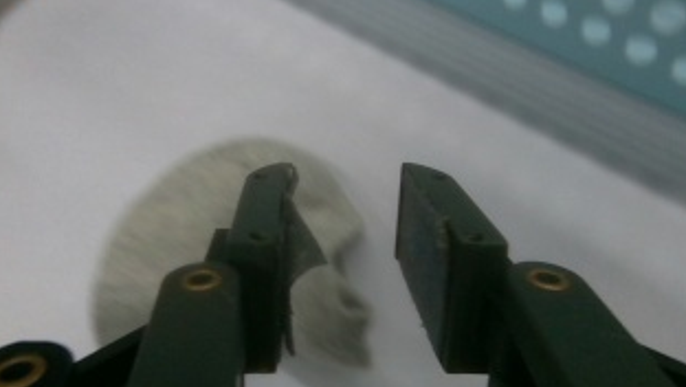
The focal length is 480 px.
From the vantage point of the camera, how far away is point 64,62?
0.195m

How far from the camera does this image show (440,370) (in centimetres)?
14.7

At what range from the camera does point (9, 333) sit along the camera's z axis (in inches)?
5.97

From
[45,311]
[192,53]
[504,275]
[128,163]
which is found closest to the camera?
[504,275]

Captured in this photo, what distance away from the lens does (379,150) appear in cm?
17.7

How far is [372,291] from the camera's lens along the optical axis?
0.513 feet

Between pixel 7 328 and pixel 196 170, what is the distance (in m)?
0.083

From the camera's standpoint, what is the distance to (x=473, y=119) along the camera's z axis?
18.1cm

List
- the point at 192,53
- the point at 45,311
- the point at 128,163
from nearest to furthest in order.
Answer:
the point at 45,311 → the point at 128,163 → the point at 192,53

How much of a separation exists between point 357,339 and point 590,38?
13.1 cm

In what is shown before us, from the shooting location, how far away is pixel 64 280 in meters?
0.159

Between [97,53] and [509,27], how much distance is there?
17.1 centimetres

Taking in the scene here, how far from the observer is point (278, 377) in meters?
0.147

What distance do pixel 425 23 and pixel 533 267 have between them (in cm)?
14.9

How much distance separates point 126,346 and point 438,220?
5.2 centimetres

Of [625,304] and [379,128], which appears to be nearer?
[625,304]

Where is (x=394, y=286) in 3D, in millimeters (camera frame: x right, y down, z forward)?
(16, 30, 158)

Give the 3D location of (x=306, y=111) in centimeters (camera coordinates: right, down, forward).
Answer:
(-1.4, -3.2, 18.4)

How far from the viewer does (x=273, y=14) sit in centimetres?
20.3

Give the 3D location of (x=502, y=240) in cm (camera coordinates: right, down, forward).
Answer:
(2.5, 0.7, 7.8)

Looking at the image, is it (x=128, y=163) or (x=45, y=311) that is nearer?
(x=45, y=311)
